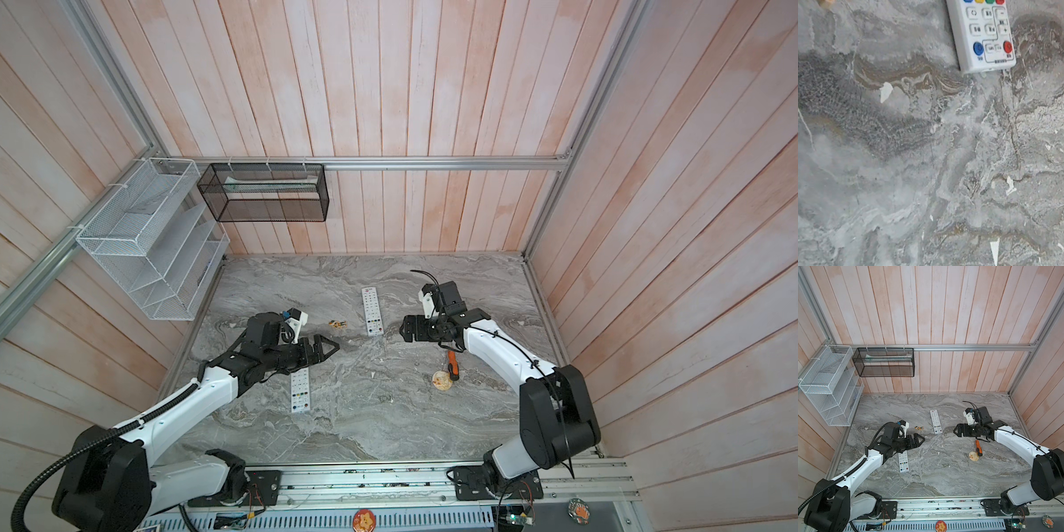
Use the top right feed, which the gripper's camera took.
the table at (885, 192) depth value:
20.9 cm
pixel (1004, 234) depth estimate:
25.5 cm
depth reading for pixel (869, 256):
19.8 cm
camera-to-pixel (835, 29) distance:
20.8 cm
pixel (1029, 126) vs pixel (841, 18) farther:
Pixel (1029, 126)
